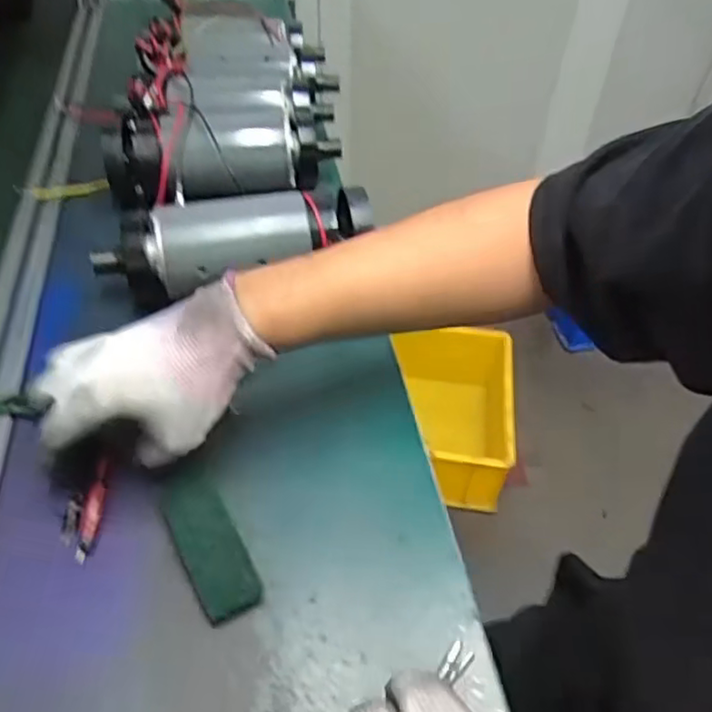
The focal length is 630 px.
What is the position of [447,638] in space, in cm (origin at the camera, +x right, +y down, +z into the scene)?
(5.4, 16.7, 37.4)

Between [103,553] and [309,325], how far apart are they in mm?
194

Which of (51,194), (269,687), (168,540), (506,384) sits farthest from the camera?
(506,384)

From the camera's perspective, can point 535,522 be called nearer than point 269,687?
No

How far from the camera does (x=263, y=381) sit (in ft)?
1.58

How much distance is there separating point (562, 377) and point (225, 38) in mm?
868

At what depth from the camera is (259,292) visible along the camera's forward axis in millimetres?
387

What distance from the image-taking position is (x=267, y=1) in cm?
115.1

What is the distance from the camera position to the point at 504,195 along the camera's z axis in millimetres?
418

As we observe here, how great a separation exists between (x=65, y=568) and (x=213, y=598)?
0.327 feet

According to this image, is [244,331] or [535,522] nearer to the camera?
[244,331]

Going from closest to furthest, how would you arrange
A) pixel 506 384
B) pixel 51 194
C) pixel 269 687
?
pixel 269 687, pixel 51 194, pixel 506 384

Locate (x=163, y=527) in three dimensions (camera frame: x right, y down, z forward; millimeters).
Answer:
(-123, 109, 403)

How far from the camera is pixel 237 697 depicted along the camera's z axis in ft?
1.15

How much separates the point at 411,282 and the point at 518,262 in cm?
6.9

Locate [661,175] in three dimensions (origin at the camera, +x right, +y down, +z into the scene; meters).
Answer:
(0.158, -0.093, 0.328)

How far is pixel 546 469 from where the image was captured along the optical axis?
1.29m

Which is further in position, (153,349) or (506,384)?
(506,384)

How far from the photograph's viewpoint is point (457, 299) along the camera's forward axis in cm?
41.1

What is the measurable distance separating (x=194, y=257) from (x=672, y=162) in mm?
354

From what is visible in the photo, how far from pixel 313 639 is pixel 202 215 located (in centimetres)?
34.0

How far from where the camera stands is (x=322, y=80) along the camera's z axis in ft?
2.52

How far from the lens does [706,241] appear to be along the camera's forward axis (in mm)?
293
